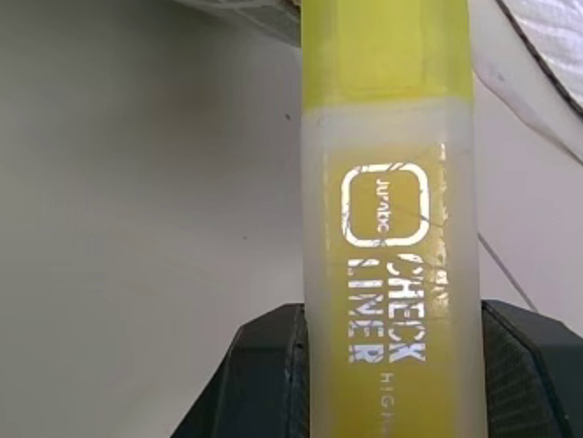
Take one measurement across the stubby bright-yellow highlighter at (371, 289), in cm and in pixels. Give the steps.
True size ≈ 2.3 cm
Edge pixels: (306, 291), (479, 287)
Apparent size = √((479 − 306)² + (291 − 287)²) = 173 px
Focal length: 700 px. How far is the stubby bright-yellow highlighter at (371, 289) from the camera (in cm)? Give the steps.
Depth = focal length × true size ÷ apparent size = 700 × 2.3 ÷ 173 = 9.3 cm
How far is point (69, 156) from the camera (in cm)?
16.1
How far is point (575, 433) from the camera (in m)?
0.065
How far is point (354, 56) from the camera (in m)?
0.096
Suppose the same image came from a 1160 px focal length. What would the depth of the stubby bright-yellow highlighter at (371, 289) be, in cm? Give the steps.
Depth = focal length × true size ÷ apparent size = 1160 × 2.3 ÷ 173 = 15.4 cm
